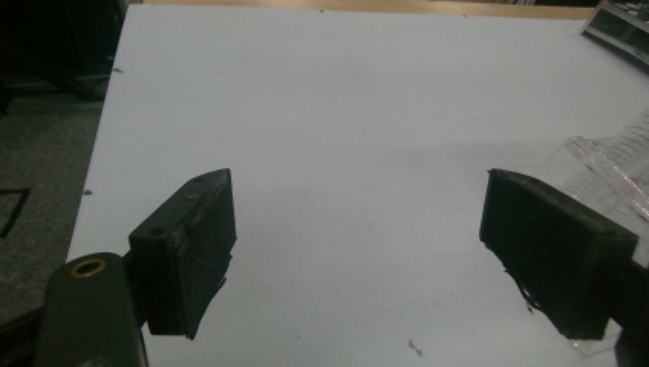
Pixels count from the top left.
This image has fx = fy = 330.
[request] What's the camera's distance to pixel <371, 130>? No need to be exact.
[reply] 254 mm
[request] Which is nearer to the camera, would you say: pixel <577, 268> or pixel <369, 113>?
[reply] pixel <577, 268>
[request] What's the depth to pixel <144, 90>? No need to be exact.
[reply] 246 mm
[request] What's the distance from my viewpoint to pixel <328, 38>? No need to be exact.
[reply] 343 mm
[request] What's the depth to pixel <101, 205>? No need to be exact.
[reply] 177 mm
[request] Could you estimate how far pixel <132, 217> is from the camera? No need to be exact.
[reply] 175 mm
